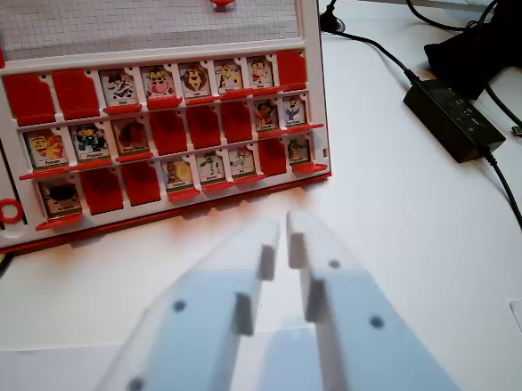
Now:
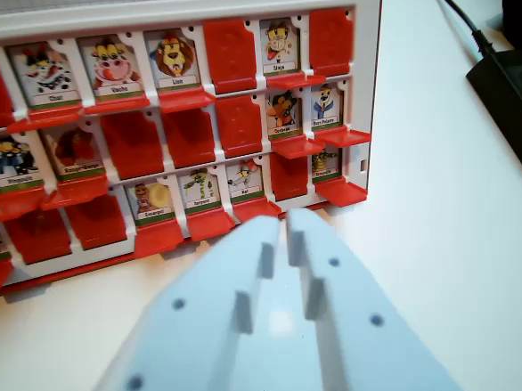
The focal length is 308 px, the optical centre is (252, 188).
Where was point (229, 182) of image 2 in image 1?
[230, 163]
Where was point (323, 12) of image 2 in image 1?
[285, 52]
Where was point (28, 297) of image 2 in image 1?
[89, 244]
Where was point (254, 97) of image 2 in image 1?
[245, 103]
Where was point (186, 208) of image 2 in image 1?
[201, 181]
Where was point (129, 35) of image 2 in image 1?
[169, 65]
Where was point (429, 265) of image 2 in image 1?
[381, 223]
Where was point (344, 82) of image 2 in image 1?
[304, 95]
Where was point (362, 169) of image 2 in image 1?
[324, 156]
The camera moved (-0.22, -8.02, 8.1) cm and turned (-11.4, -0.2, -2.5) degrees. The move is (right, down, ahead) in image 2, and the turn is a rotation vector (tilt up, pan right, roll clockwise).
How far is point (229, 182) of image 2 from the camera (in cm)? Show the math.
Same point in image 1: (230, 163)
Lens distortion: small
Corrected for the turn = (230, 163) rotated by (11.4, 0.2, 2.5) degrees = (233, 99)
Disparity in y = 99 - 182 = -83 px
Pixels from centre = 99 - 188 = -89 px
Depth = (focal length * move down - pixels from centre * move ahead) / disparity = (308 * (-8.02) - (-89) * 8.1) / (-83) = (-2470.16 - (-720.9)) / (-83) = -1749.26 / (-83) = 21.1 cm
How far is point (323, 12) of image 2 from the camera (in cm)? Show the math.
Same point in image 1: (285, 52)
Lens distortion: small
Corrected for the turn = (285, 52) rotated by (11.4, 0.2, 2.5) degrees = (298, -28)
Disparity in y = -28 - 12 = -40 px
Pixels from centre = -28 - 188 = -216 px
Depth = (focal length * move down - pixels from centre * move ahead) / disparity = (308 * (-8.02) - (-216) * 8.1) / (-40) = (-2470.16 - (-1749.6)) / (-40) = -720.56 / (-40) = 18.0 cm
